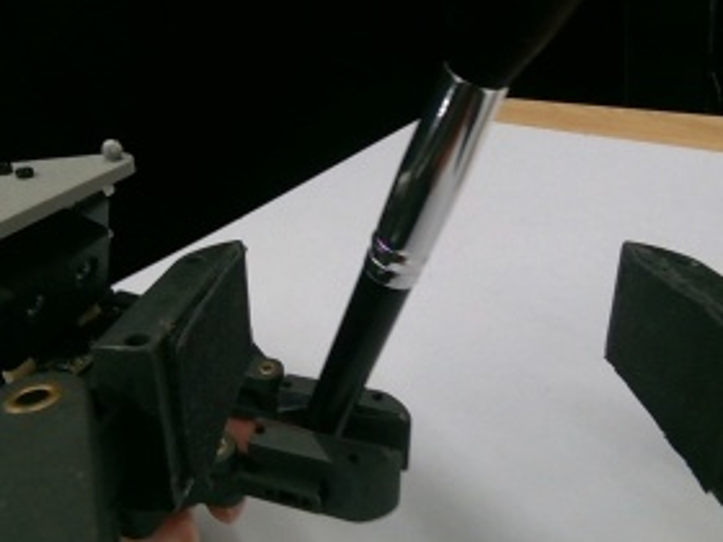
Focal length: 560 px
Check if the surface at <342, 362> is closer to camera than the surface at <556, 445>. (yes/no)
yes

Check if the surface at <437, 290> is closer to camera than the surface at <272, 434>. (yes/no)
no

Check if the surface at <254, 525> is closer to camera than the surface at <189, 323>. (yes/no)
no

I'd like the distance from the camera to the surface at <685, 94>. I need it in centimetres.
137.6

